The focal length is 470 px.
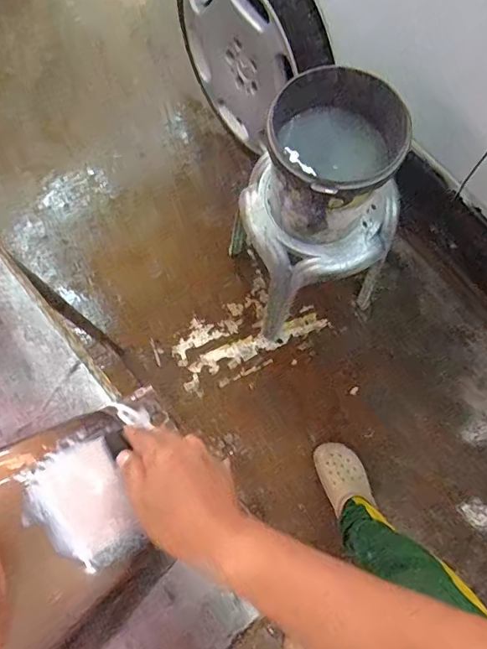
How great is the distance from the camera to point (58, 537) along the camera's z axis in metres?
0.39

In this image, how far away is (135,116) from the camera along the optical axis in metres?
1.46

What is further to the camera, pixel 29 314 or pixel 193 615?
pixel 29 314

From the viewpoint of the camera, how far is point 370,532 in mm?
1044

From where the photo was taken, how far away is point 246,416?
1246 millimetres

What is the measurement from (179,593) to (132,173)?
3.977 feet

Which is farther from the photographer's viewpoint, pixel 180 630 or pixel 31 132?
pixel 31 132

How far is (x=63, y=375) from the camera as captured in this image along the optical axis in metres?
0.56

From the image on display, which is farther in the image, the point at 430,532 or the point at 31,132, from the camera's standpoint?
the point at 31,132

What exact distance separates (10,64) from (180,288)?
3.200 feet

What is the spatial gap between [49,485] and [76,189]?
1.19 m

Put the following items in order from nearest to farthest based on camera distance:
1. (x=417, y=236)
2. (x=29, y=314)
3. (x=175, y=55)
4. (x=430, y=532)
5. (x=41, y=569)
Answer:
(x=41, y=569) → (x=29, y=314) → (x=430, y=532) → (x=417, y=236) → (x=175, y=55)

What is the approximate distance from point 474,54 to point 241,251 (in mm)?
727

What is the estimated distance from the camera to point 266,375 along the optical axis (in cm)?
126.9

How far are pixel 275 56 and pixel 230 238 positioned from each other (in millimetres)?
487

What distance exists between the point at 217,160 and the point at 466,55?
0.79m

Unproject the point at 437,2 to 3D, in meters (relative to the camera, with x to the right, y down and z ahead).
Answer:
(0.328, -0.543, 0.790)

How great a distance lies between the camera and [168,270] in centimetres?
136.4

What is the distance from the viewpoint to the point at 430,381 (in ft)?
4.26

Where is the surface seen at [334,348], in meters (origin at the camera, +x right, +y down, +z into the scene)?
(0.254, 0.066, 1.297)

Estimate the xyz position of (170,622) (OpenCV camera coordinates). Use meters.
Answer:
(-0.077, 0.316, 0.495)

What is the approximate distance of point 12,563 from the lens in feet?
1.20

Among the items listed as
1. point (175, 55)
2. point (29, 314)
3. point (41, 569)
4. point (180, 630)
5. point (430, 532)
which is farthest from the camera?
point (175, 55)
